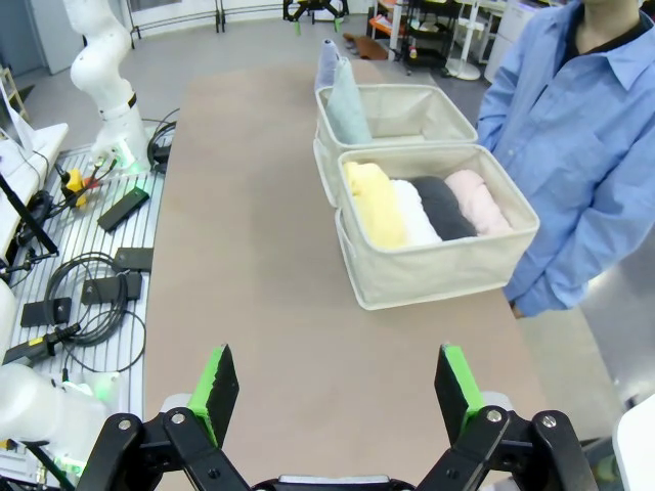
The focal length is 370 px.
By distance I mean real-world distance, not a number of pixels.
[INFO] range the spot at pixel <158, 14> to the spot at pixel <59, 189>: 382 centimeters.
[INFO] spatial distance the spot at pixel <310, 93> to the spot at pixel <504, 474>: 97 centimeters.
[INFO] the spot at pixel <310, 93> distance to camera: 96 centimeters.
